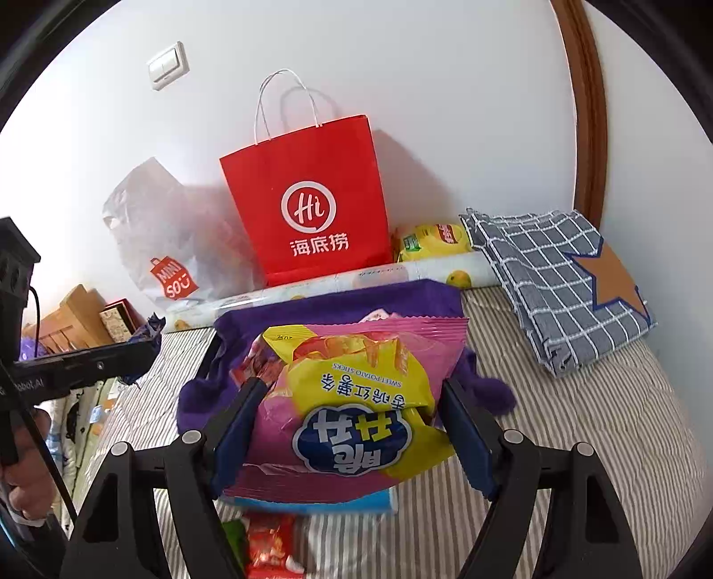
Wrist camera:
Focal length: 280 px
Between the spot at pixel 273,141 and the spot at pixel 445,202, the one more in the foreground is the spot at pixel 273,141.
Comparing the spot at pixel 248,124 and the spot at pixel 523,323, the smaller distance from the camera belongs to the spot at pixel 523,323.
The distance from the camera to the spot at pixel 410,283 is 39.1 cm.
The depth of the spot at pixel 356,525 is 18.5 cm.
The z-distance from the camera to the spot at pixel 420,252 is 44.3 cm.
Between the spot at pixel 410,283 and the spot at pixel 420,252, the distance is 8.3 cm.
